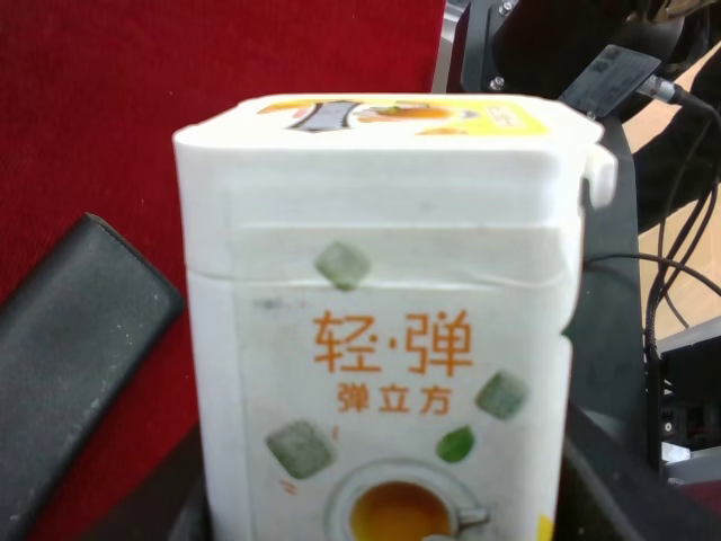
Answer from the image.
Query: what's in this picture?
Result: a white plastic container with orange chinese writing and a cup of tea on its label, seen up close with a black object and some cables around it.
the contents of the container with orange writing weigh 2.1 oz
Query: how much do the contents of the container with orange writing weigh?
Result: 2.1 oz
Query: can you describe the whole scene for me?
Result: a white flip-top style container with a tea cup, a leaf and greenish cubes printed on it fills the middle of the view. behind it is a dark red surface, with a long black object lying on the left. on the right there's black and metal equipment with dark cables, and a bit of light-coloured floor showing.
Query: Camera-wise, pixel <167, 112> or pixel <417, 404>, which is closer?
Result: Pixel <417, 404> is closest.
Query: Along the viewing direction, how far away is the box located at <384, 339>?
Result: Somewhere near 71 millimetres.
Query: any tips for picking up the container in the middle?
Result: grip it by its sides with light pressure and keep it upright so the lid doesn't pop open.
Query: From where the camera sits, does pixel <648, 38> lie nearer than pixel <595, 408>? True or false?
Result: true
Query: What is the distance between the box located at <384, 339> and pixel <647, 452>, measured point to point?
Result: I'd say 468 millimetres.
